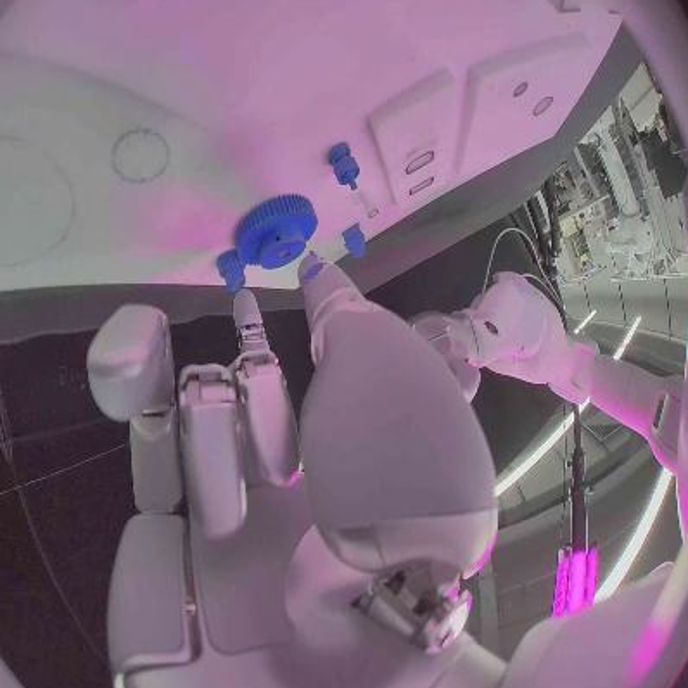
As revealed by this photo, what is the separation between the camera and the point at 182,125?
56mm

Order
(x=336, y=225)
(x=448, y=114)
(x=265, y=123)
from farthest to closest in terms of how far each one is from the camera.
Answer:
(x=336, y=225) → (x=448, y=114) → (x=265, y=123)

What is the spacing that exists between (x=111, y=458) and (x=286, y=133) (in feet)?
2.300

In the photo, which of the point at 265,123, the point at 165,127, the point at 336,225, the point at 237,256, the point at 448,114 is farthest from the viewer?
the point at 336,225

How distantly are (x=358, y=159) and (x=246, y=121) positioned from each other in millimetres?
79

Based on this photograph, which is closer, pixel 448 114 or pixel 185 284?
pixel 448 114

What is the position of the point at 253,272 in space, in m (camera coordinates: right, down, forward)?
(-0.086, -0.056, 0.208)

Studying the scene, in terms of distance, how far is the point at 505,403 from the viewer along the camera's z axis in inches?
39.84

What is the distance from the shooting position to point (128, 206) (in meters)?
0.067

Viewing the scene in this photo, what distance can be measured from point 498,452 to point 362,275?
1.159 m

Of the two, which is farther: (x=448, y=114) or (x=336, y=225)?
(x=336, y=225)

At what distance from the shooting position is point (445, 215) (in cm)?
31.1

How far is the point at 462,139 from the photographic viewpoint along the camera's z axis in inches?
5.40

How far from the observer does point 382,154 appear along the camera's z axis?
0.409 feet

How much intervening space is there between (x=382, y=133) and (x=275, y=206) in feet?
0.231

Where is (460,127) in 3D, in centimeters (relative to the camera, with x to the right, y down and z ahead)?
(8.5, -11.7, 12.5)

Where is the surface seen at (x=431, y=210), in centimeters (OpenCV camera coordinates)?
(11.4, -13.4, 26.9)

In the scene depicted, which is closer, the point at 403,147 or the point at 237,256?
the point at 403,147

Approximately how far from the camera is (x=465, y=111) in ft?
0.362

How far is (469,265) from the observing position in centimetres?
62.9

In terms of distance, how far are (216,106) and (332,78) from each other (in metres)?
0.047

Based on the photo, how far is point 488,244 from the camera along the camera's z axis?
1.983 ft

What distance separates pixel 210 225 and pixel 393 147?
11.6 cm
